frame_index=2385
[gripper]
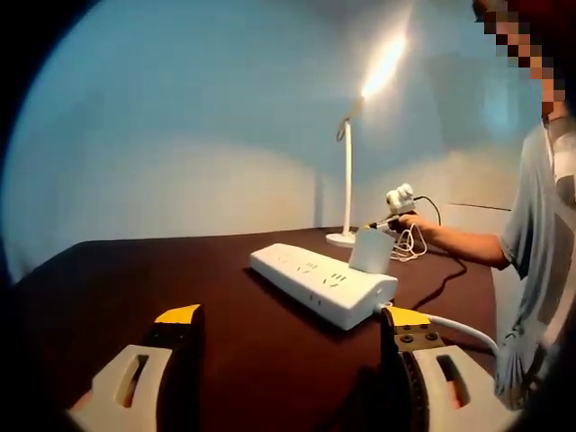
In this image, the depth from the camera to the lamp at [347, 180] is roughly 58.5 cm.
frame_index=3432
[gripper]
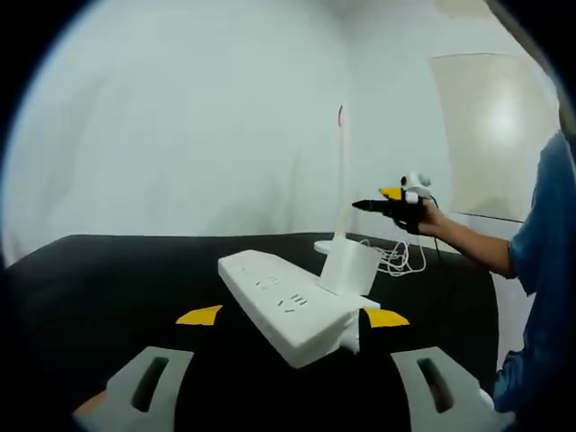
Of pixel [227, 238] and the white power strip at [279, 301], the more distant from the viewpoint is pixel [227, 238].
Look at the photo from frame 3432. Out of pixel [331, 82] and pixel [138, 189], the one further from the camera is pixel [331, 82].
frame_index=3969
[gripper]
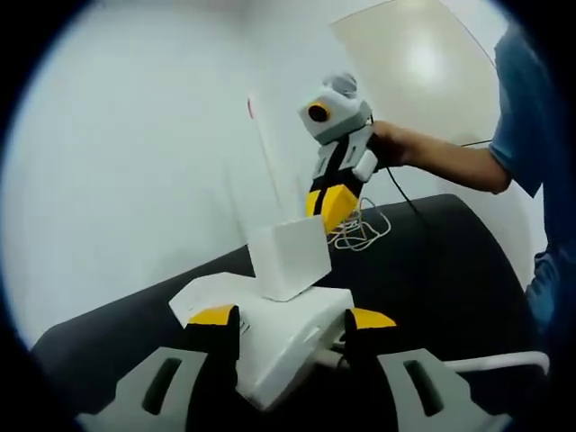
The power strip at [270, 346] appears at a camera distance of 8.8 cm.
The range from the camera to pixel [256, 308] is 12.7 cm.
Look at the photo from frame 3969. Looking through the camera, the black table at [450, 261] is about 15.5 cm away.
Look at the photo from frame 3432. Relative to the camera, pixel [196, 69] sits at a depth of 44.6 cm.
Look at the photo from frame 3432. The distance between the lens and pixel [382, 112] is 76.5 cm.
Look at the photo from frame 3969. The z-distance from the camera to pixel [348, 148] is 19.9 cm.
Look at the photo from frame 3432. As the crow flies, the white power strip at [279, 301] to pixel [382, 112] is 96.6 cm.
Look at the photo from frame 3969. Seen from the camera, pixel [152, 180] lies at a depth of 46.6 cm.
